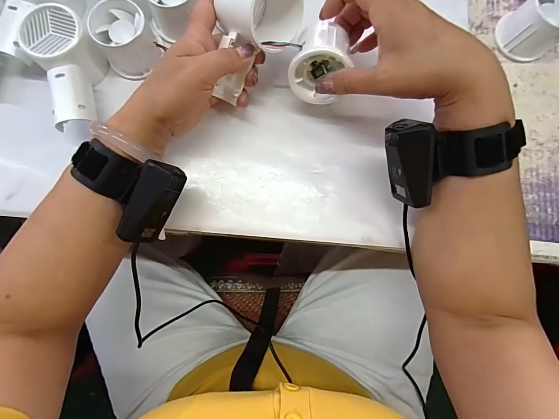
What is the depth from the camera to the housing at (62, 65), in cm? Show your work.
Edge pixels: (33, 8), (88, 132)
Real span across the line of sight ≈ 13.2 cm
Apparent span = √((88 − 33)² + (132 − 8)²) = 136 px
Focal length ≈ 310 px
Depth = focal length × real span / apparent span = 310 × 13.2 / 136 = 30.1 cm
